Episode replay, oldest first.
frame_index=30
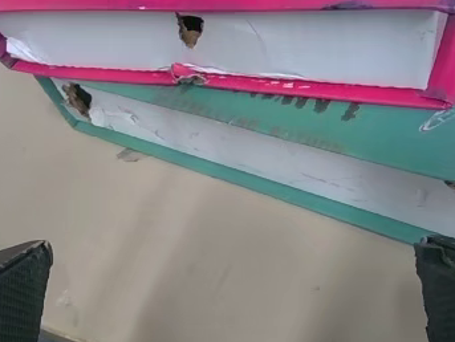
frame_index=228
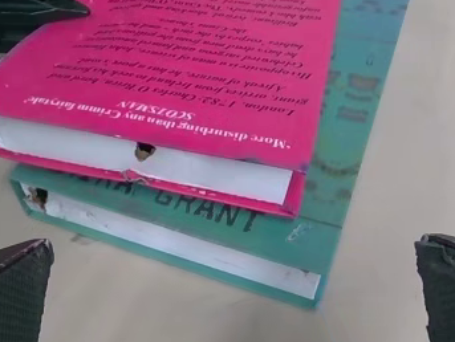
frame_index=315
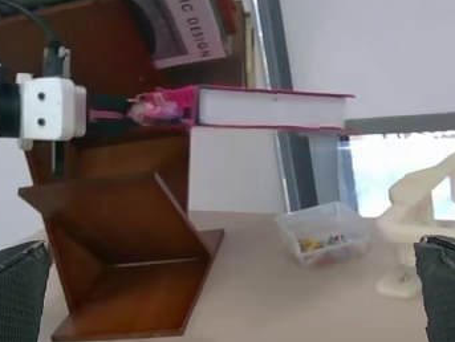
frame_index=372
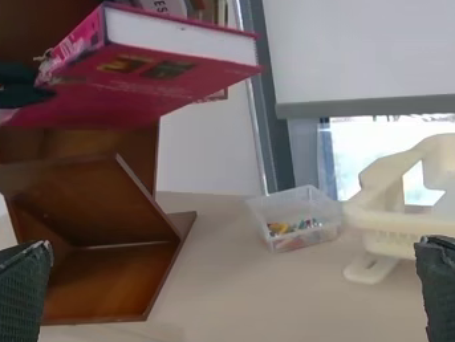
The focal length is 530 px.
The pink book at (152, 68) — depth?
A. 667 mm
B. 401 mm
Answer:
B
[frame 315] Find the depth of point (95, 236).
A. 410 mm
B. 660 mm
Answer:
B
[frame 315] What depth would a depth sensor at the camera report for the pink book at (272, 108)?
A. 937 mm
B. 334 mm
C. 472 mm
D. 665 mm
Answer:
C
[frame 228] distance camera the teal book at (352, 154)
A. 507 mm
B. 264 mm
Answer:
B
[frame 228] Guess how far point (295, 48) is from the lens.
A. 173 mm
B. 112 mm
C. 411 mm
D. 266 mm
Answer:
D
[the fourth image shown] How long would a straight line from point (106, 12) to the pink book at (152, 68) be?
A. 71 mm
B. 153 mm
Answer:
A
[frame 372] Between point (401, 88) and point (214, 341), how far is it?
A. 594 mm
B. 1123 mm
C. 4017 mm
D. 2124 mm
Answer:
A
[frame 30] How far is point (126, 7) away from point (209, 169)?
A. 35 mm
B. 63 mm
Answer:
B
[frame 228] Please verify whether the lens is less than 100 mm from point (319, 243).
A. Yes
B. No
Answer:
B
